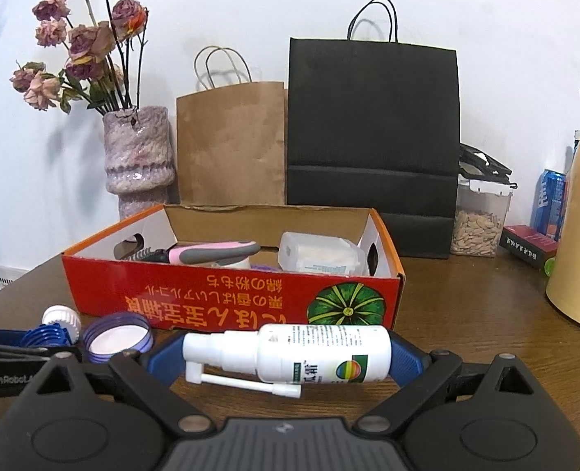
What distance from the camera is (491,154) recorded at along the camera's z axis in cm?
48.6

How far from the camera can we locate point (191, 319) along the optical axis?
0.250 meters

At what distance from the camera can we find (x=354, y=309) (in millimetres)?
221

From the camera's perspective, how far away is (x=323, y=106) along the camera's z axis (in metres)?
0.412

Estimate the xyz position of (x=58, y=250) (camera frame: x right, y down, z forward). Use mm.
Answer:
(-678, 26, 705)

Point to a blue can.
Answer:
(549,199)

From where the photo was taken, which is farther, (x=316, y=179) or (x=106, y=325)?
(x=316, y=179)

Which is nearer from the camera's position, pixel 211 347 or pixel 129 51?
pixel 211 347

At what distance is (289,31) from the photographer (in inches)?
18.68

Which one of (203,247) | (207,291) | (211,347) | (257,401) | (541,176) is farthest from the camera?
(541,176)

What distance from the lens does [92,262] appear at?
24.8 centimetres

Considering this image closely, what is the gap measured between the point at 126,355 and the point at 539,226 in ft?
2.274

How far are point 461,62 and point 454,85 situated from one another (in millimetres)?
158

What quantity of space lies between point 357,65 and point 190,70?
0.330 m

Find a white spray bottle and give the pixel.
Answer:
[317,352]

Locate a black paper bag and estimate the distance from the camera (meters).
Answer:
(373, 129), 0.409 meters

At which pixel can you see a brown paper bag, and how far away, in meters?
[230,142], 0.487 meters

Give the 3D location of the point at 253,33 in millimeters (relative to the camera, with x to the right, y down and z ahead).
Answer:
(-67, -385, 483)

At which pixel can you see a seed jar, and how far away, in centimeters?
[479,216], 42.1 centimeters

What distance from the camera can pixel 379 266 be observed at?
28.5 cm

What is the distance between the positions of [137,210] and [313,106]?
34.8cm

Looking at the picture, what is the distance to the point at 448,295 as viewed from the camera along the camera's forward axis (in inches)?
12.79

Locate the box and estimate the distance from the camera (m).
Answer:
(223, 298), 0.235 m
